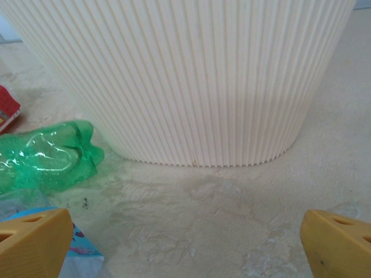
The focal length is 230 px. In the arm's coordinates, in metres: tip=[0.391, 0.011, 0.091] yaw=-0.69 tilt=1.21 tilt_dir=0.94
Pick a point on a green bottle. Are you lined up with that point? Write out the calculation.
Green bottle: at (46, 153)
Spot straight below the gripper: (202, 267)
Error right in the picture ≈ -0.111 m
Error up in the picture ≈ 0.067 m
Picture right, in the arm's axes = (cos(yaw), sin(yaw)) = (cos(-0.69), sin(-0.69)) = (0.771, -0.637)
Picture up, in the arm's axes = (-sin(yaw), cos(yaw)) = (0.637, 0.771)
Move = error right · picture right + error up · picture up = -0.111 · (0.771, -0.637) + 0.067 · (0.637, 0.771) = (-0.043, 0.122) m
New position = tip + move = (0.391, 0.011) + (-0.043, 0.122) = (0.348, 0.133) m
Length of the move = √((-0.043)² + 0.122²) = 0.129 m
Lined up (within 0.02 m)? 0.129 ≥ 0.02, so no
